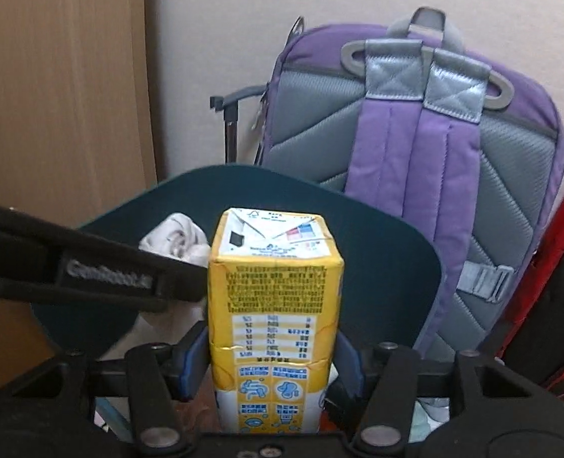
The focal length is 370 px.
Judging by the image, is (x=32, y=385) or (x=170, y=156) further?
(x=170, y=156)

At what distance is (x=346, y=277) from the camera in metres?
0.314

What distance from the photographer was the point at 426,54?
0.872 feet

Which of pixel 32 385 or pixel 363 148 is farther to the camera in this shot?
pixel 363 148

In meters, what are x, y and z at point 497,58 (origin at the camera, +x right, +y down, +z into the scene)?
(0.261, -0.209, 0.367)

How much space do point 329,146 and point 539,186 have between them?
7.87 inches

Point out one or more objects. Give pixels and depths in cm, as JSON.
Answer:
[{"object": "wooden door", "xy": [43, 49], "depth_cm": 56.3}, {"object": "yellow carton", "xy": [274, 301], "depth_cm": 9.9}]

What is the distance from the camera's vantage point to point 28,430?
48mm

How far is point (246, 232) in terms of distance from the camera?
0.360 ft

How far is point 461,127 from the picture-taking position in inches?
10.46

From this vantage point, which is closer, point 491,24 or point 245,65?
point 491,24

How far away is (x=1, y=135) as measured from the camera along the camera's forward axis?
72.4 centimetres

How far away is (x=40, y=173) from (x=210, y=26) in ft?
1.754

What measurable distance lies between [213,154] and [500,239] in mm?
520

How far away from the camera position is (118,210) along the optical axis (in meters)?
0.257

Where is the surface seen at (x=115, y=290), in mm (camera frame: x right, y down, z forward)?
(-44, 16, 92)

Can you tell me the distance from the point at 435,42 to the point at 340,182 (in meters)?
0.164

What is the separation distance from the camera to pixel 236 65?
56.6 centimetres
